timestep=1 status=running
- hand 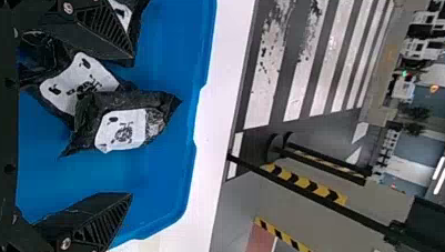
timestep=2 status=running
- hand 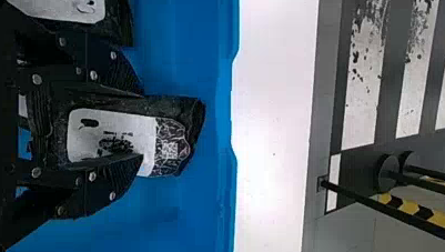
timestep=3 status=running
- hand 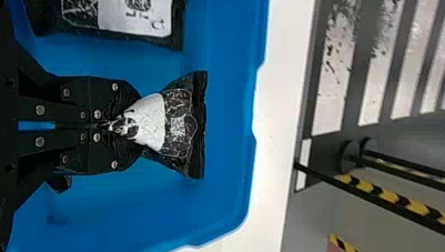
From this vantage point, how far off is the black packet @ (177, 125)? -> 0.17 m
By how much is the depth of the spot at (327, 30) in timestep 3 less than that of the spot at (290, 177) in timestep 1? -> 0.76 m
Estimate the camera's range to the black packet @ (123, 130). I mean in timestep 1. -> 0.26 m
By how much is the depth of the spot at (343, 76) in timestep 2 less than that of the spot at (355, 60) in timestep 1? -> 2.50 m
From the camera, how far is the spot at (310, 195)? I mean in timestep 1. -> 1.50 m
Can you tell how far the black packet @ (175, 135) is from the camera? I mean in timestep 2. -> 0.20 m
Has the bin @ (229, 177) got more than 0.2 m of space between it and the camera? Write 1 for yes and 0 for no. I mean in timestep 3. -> 1
